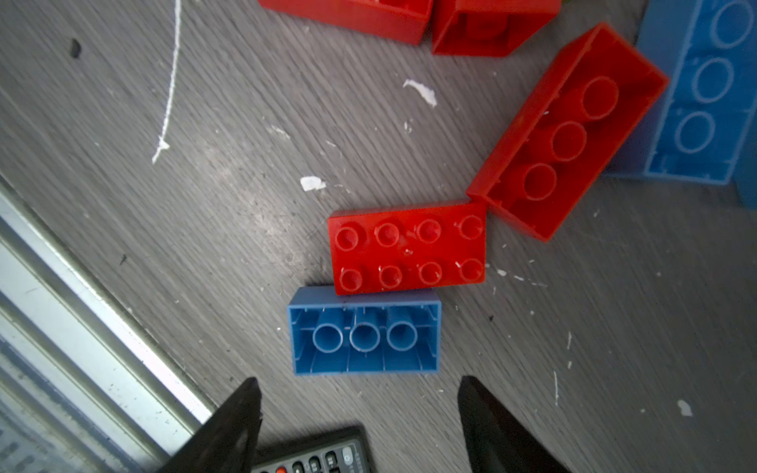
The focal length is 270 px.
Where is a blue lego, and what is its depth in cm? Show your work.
Position in the image: (364, 332)
Edges: (290, 331), (440, 328)
Apparent size = sqrt((440 - 290)^2 + (331 - 328)^2) = 150 px
Physical size ≈ 6.3 cm
Depth = focal length * physical size / apparent size = 270 * 6.3 / 150 = 11.3 cm
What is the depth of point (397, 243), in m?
0.11
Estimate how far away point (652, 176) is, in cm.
9.9
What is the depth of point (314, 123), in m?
0.12
